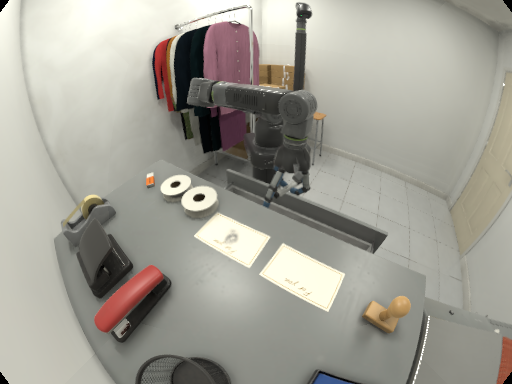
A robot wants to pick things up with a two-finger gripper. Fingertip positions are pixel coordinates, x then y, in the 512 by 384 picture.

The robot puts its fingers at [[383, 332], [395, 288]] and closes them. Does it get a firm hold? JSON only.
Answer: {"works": true}

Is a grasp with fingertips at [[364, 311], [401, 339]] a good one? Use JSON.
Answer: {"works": false, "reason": "misses"}

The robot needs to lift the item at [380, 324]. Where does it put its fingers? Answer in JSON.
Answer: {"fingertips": [[379, 330], [403, 292]]}

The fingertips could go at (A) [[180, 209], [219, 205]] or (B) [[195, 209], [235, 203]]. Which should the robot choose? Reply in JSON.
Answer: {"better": "A", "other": "finger_hits_object"}

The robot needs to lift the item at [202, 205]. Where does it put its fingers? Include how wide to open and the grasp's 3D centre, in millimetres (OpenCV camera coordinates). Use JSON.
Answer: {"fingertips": [[181, 209], [219, 198]], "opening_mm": 90, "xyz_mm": [-124, 26, 406]}

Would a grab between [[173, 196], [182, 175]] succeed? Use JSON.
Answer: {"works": false, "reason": "finger_hits_object"}

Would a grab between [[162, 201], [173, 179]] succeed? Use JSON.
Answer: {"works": true}

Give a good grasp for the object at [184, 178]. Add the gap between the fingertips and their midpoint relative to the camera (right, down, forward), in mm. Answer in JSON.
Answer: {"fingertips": [[161, 195], [194, 184]], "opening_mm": 90, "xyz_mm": [-196, -5, 443]}

